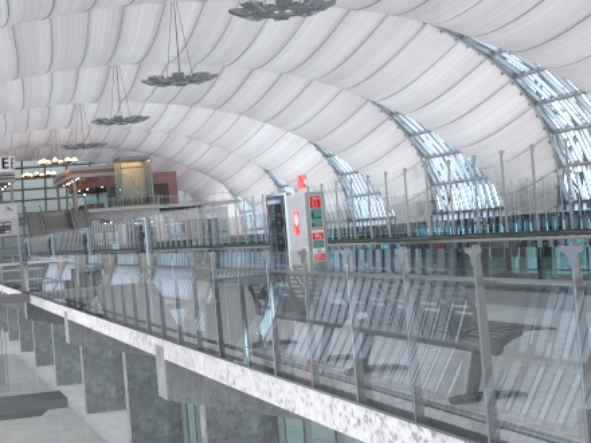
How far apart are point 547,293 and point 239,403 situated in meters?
9.70

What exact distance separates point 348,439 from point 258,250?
6.99 metres

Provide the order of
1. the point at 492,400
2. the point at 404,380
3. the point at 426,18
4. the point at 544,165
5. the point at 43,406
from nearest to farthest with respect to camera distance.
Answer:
1. the point at 492,400
2. the point at 404,380
3. the point at 544,165
4. the point at 43,406
5. the point at 426,18

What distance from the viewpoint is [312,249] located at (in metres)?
19.9

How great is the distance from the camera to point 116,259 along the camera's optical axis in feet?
57.7

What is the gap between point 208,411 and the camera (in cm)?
2508

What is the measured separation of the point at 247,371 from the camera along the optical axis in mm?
10944

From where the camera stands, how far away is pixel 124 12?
6367 centimetres

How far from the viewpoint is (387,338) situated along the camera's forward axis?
7.59 meters

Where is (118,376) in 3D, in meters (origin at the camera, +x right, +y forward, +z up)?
(-6.65, 44.47, -5.84)

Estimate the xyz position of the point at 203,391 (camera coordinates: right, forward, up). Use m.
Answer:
(-1.15, 14.84, -2.12)

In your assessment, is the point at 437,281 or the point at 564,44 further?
the point at 564,44

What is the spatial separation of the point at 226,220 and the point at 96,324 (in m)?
15.9

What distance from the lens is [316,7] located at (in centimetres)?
4395

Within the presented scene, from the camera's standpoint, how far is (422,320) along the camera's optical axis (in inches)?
278

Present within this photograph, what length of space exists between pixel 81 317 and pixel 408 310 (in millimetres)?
15657

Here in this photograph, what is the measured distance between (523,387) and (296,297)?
357 cm

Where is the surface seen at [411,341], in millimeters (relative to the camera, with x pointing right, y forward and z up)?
(692, 7224, -721)

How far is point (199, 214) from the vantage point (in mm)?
39339

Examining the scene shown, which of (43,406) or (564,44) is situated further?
(564,44)

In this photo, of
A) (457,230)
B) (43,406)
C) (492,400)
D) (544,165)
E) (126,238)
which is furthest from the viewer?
(126,238)

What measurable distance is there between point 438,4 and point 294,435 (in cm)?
3395

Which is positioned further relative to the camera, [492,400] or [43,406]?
[43,406]
